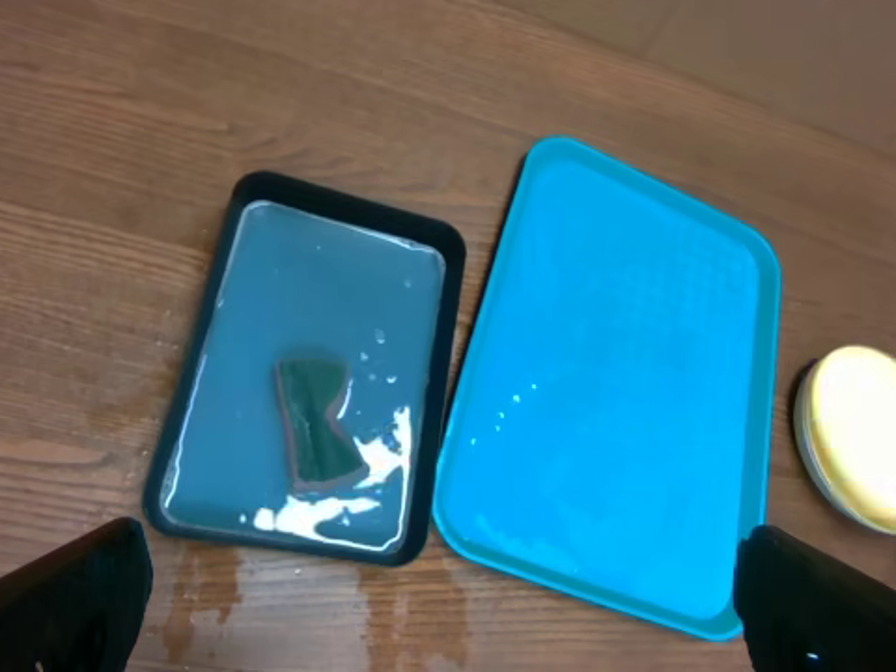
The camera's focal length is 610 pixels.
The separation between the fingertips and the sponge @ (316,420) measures 37.0 cm.
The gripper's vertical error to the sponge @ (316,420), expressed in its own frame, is 18.2 cm down.
